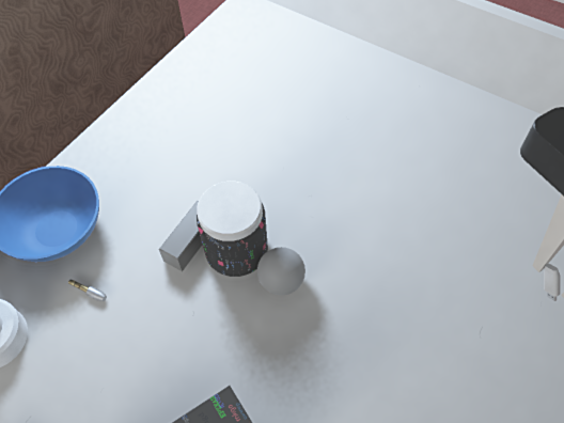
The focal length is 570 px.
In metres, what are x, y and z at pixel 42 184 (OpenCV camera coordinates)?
(-0.316, -0.036, 0.748)

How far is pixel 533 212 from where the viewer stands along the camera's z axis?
746 mm

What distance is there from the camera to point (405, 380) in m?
0.632

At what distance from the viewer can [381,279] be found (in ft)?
2.290

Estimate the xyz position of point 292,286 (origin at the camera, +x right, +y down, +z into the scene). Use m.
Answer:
(0.012, 0.086, 0.655)

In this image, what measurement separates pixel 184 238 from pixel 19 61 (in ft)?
1.479

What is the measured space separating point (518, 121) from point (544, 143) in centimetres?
51.3

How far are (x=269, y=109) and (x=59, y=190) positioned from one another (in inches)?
12.54

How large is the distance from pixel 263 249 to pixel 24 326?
0.954 ft

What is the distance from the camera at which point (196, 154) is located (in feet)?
2.643

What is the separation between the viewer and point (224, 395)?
0.501 m

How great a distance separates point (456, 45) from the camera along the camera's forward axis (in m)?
0.829

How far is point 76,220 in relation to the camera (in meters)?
0.745

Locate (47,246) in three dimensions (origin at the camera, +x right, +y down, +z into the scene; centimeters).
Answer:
(-30.0, 4.4, 72.5)

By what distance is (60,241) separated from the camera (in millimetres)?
728

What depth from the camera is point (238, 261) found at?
662 millimetres
